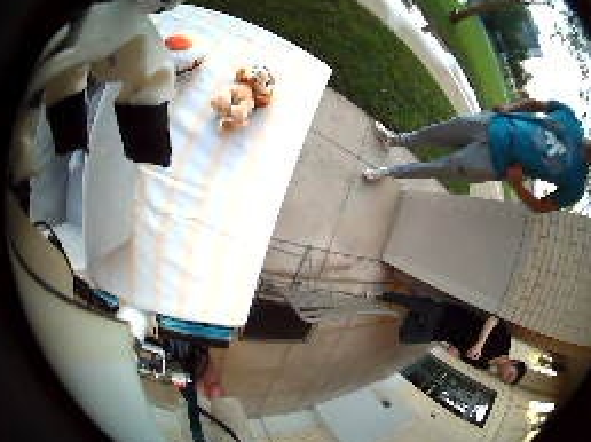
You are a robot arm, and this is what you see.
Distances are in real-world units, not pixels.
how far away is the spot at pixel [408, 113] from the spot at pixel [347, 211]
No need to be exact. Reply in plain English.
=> Looks like 1.32m.
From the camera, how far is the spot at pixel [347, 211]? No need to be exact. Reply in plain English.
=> The depth is 1.36m.
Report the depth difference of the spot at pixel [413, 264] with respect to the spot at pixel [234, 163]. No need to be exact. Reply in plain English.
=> It's 0.99m deeper.
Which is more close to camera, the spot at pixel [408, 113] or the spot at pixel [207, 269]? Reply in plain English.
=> The spot at pixel [207, 269] is closest.
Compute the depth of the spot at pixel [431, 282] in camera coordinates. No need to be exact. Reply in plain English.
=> I'd say 1.11m.
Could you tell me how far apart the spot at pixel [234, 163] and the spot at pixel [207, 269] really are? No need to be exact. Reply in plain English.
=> They're about 0.23m apart.
